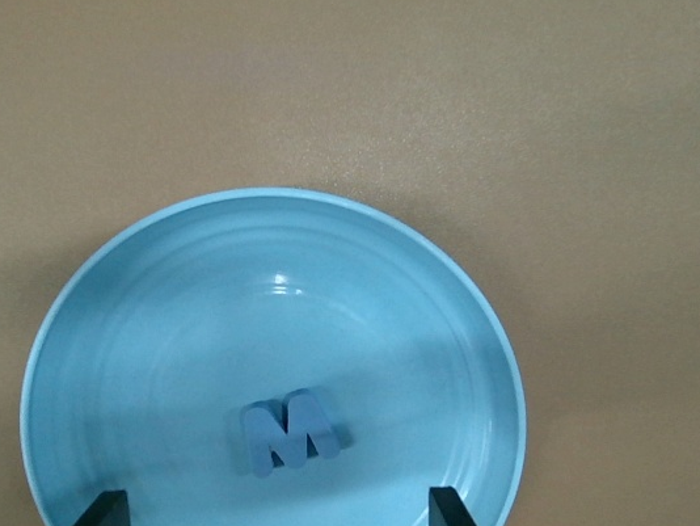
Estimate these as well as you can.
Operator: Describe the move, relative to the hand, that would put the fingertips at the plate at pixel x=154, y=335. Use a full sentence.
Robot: To land the fingertips on the plate at pixel x=154, y=335, translate the gripper 5.4 centimeters left, 4.4 centimeters up and 5.1 centimeters forward.
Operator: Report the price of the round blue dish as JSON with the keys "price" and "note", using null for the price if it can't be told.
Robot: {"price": null, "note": "The price can't be told from the photo."}
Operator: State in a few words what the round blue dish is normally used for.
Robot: Holding or serving food
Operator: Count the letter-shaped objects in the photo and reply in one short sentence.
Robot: There is one letter-shaped object.
